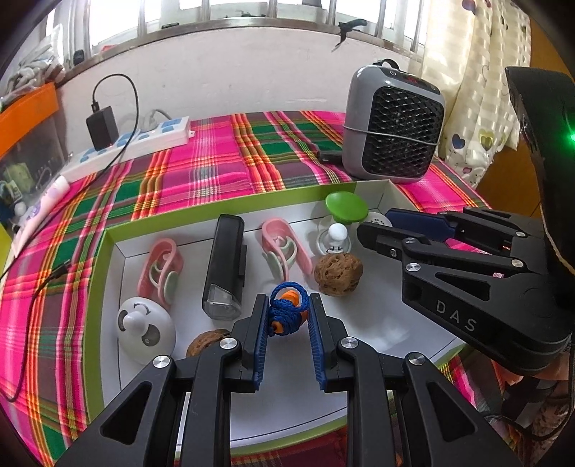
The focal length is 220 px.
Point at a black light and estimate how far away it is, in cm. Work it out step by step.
Location: (225, 266)
Edge pixels: (208, 265), (245, 270)
Apparent size = √((245 - 208)² + (270 - 265)²) = 37 px
True size ≈ 2.2 cm
Distance from the camera = focal length · true size / apparent size = 220 · 2.2 / 37 = 13.1 cm
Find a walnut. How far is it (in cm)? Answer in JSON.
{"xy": [339, 268], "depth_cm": 12.5}
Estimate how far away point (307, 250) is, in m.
0.17
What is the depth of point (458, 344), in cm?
11.6
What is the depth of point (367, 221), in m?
0.16
